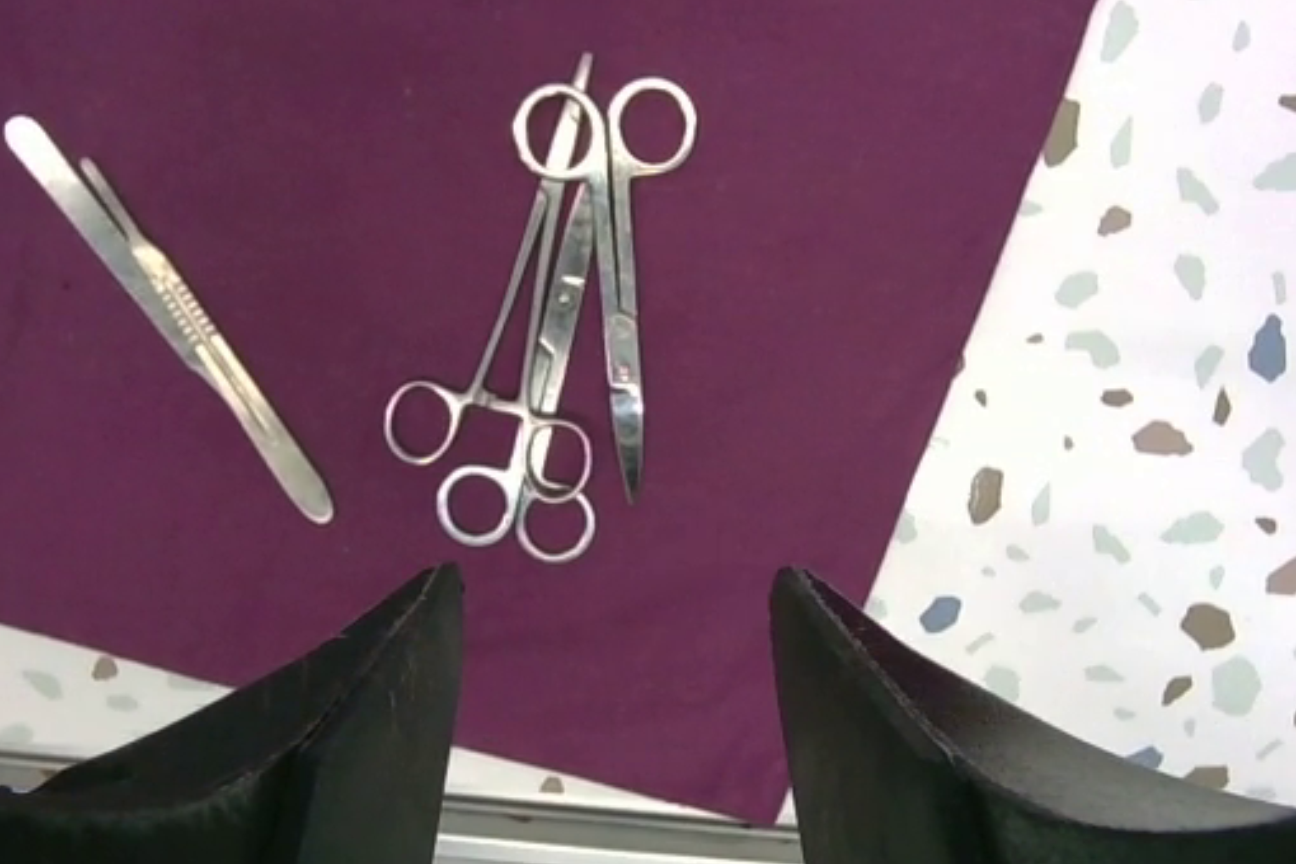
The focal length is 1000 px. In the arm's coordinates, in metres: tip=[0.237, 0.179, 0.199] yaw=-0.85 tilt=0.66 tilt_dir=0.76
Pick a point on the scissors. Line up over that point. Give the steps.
Scissors: at (608, 171)
Spot straight below the gripper: (637, 408)
Offset right in the picture ≈ -0.009 m
Offset up in the picture ≈ 0.075 m
Picture right, in the arm's axes = (cos(yaw), sin(yaw)) = (cos(-0.85), sin(-0.85)) = (0.660, -0.751)
Picture up, in the arm's axes = (-sin(yaw), cos(yaw)) = (0.751, 0.660)
Move = offset right · picture right + offset up · picture up = -0.009 · (0.660, -0.751) + 0.075 · (0.751, 0.660) = (0.050, 0.056) m
Goal = tip + move = (0.237, 0.179) + (0.050, 0.056) = (0.287, 0.235) m
Distance to move = √(0.050² + 0.056²) = 0.075 m
Already lined up (within 0.02 m)? 0.075 ≥ 0.02, so no
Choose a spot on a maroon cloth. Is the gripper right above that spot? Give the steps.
Maroon cloth: at (290, 39)
Spot straight below the gripper: (637, 408)
Offset right in the picture ≈ -0.107 m
Offset up in the picture ≈ 0.114 m
Picture right, in the arm's axes = (cos(yaw), sin(yaw)) = (cos(-0.85), sin(-0.85)) = (0.660, -0.751)
Picture up, in the arm's axes = (-sin(yaw), cos(yaw)) = (0.751, 0.660)
Move = offset right · picture right + offset up · picture up = -0.107 · (0.660, -0.751) + 0.114 · (0.751, 0.660) = (0.015, 0.156) m
Goal = tip + move = (0.237, 0.179) + (0.015, 0.156) = (0.252, 0.335) m
Distance to move = √(0.015² + 0.156²) = 0.157 m
Lined up (within 0.02 m)? 0.157 ≥ 0.02, so no
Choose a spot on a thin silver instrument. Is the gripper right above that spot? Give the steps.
Thin silver instrument: at (87, 202)
Spot straight below the gripper: (637, 408)
Offset right in the picture ≈ -0.176 m
Offset up in the picture ≈ 0.066 m
Picture right, in the arm's axes = (cos(yaw), sin(yaw)) = (cos(-0.85), sin(-0.85)) = (0.660, -0.751)
Picture up, in the arm's axes = (-sin(yaw), cos(yaw)) = (0.751, 0.660)
Move = offset right · picture right + offset up · picture up = -0.176 · (0.660, -0.751) + 0.066 · (0.751, 0.660) = (-0.067, 0.176) m
Goal = tip + move = (0.237, 0.179) + (-0.067, 0.176) = (0.170, 0.355) m
Distance to move = √((-0.067)² + 0.176²) = 0.188 m
Lined up (within 0.02 m)? 0.188 ≥ 0.02, so no
